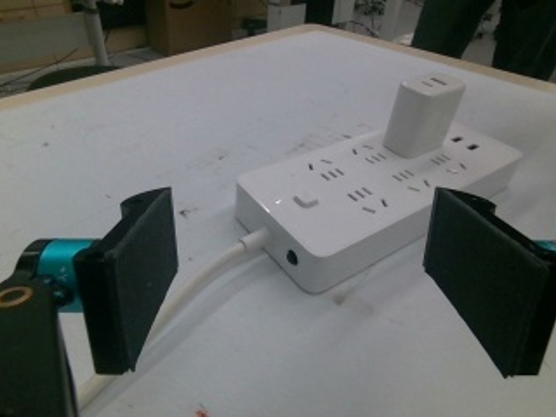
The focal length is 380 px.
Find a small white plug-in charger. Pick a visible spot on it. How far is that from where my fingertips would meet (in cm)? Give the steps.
Where the fingertips would meet: pixel (301, 215), depth ≈ 11.2 cm
Small white plug-in charger: pixel (430, 94), depth ≈ 24.6 cm
Ahead = object depth - fingertip depth = 24.6 - 11.2 = 13.4 cm
Right of the fingertips ≈ 9.6 cm
Down from the fingertips ≈ -7.7 cm
Total distance = sqrt(ahead^2 + right^2 + down^2) = sqrt(13.4^2 + 9.6^2 + (-7.7)^2) = 18.2 cm
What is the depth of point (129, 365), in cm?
7.7
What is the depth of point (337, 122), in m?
0.383
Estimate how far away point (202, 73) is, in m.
0.472
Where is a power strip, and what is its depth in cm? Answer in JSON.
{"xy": [339, 200], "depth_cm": 23.0}
